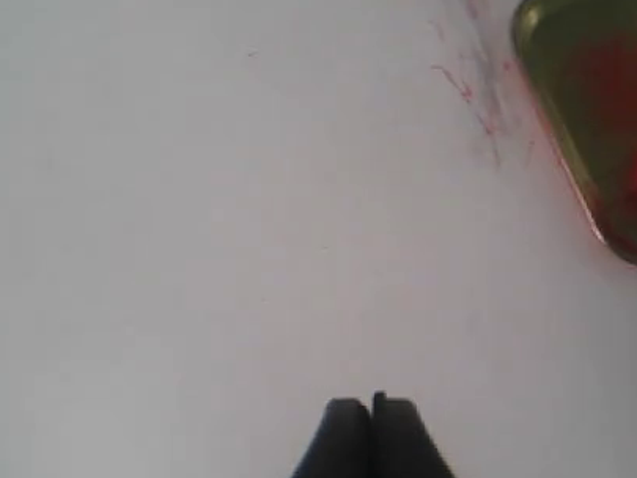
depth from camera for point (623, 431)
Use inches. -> 12in
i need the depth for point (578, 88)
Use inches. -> 13in
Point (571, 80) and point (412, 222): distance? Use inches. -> 4in
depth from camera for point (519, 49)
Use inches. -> 13in
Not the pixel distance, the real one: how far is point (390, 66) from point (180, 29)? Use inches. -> 4in
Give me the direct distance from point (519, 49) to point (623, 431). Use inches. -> 6in
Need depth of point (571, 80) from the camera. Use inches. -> 13in
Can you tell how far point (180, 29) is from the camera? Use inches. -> 14in
